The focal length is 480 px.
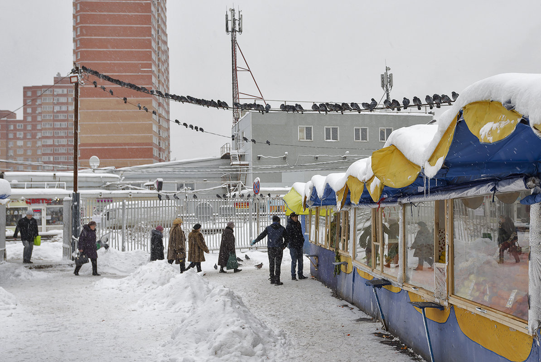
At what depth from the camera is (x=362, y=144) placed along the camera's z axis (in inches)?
1635

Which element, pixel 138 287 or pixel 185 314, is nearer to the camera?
pixel 185 314

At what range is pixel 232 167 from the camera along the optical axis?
4231 centimetres

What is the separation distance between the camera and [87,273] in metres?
14.8

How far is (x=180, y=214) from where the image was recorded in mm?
20344

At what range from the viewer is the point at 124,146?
226 feet

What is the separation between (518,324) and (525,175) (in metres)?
1.24

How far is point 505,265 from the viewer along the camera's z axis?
4.45 meters

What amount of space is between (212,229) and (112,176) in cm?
1780

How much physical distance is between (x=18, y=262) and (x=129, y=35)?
58342 millimetres

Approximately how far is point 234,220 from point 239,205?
704 millimetres

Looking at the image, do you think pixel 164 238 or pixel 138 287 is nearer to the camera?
pixel 138 287

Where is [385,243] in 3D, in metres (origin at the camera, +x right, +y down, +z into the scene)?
(1.85, 1.01, 7.75)

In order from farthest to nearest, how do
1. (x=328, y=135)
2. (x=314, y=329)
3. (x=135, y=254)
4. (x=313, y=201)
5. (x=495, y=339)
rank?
(x=328, y=135)
(x=135, y=254)
(x=313, y=201)
(x=314, y=329)
(x=495, y=339)

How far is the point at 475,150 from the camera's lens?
391 centimetres

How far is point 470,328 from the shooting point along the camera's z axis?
4.89 meters

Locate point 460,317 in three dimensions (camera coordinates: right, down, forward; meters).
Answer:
(2.02, 1.45, 5.12)

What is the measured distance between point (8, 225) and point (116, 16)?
4909cm

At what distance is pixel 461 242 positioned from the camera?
523cm

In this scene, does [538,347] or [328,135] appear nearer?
[538,347]

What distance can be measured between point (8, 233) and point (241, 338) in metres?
25.2

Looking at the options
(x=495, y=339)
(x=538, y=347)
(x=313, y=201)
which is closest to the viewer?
(x=538, y=347)

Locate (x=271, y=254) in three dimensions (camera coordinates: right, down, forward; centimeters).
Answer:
(2, 194, 1271)
